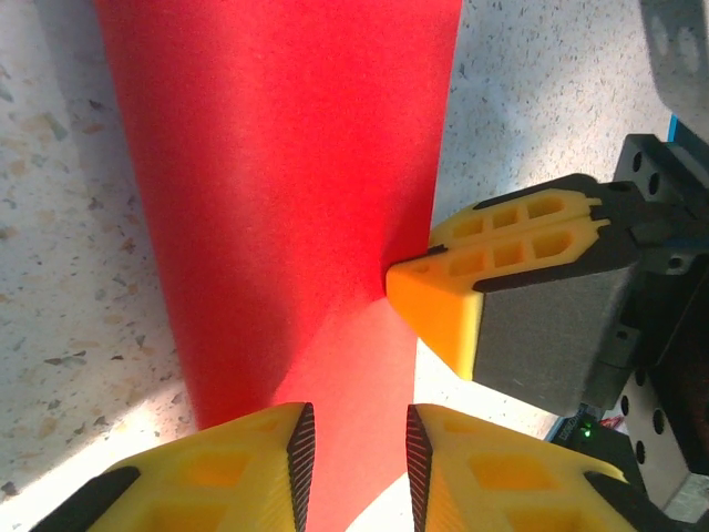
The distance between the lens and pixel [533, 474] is 6.4 cm.
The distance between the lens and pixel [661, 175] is 12.5 cm.
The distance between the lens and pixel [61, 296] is 8.1 cm.
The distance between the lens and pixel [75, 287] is 8.2 cm.
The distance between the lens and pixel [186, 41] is 7.3 cm.
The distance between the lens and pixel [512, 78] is 18.5 cm.
